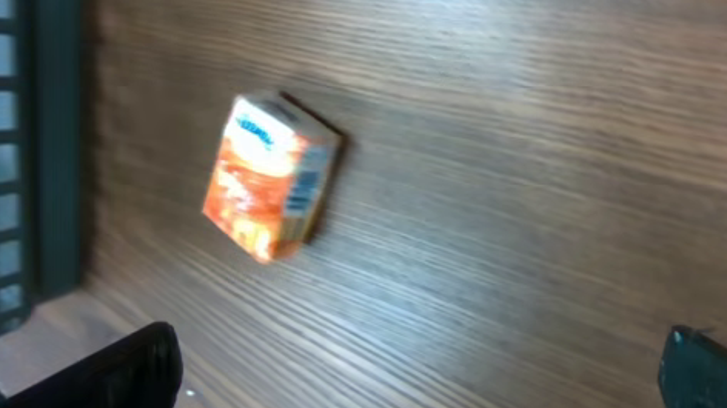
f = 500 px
Query: How distant is the orange Kleenex tissue pack from the gripper fingertips? No need to be exact.
Result: 6 inches
